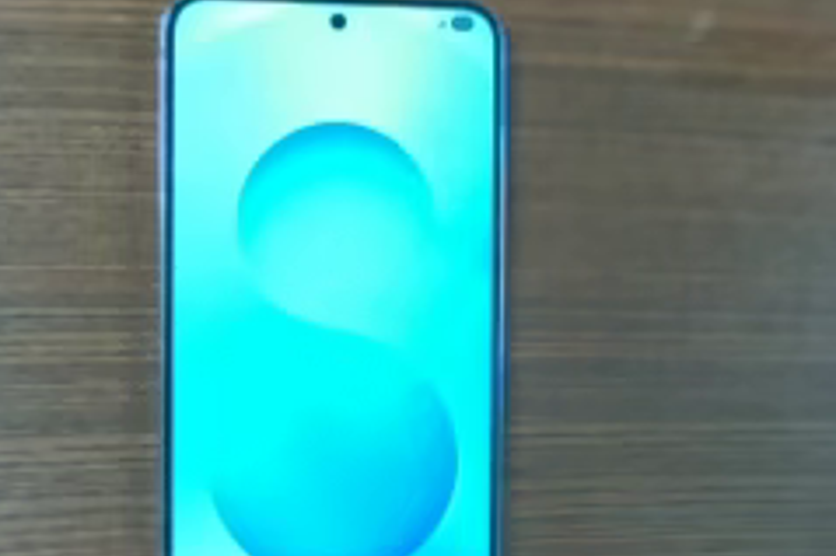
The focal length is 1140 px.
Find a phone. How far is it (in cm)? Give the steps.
Location: (334, 134)
Edges: (166, 353), (501, 353)
Size in the image = 501 - 166 = 335 px
True size: about 6.9 cm
Depth = focal length * true size / size in the image = 1140 * 6.9 / 335 = 23.5 cm
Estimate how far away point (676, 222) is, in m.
0.26
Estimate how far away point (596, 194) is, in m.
0.25
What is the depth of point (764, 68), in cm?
25.9
